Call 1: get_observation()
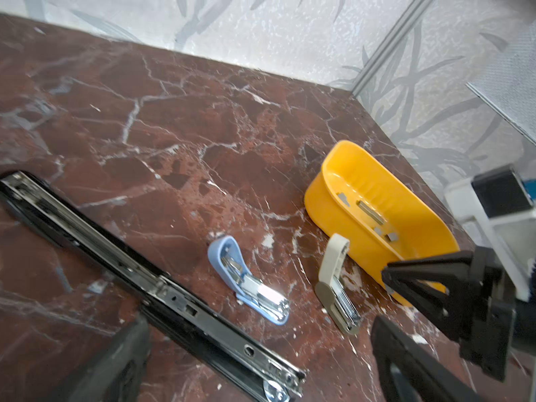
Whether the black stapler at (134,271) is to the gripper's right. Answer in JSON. {"estimate": false}
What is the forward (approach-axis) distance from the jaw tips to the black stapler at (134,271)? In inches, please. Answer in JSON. {"estimate_in": 3.1}
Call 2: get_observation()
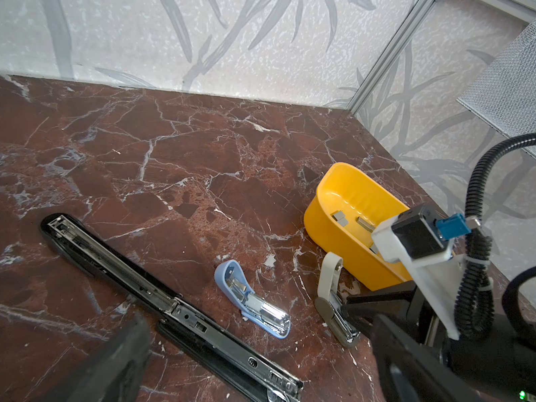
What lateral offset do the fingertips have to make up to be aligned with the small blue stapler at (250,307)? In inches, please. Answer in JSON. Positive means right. {"right_in": -0.3}
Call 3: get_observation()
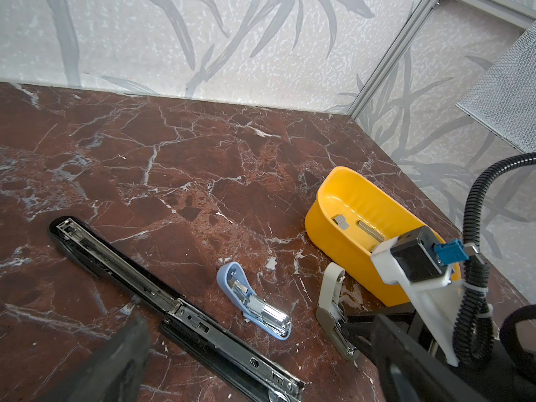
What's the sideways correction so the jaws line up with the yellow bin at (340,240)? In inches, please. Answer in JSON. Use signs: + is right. {"right_in": 4.5}
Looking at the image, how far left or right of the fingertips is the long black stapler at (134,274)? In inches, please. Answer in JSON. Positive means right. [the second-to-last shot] {"right_in": -4.7}
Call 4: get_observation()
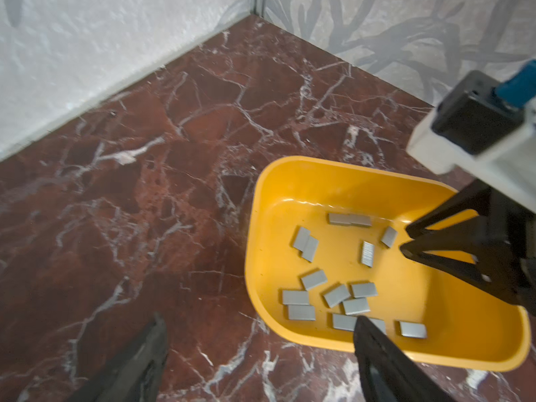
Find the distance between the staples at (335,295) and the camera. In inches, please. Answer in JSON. {"estimate_in": 9.3}
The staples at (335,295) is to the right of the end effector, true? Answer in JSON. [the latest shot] {"estimate": true}
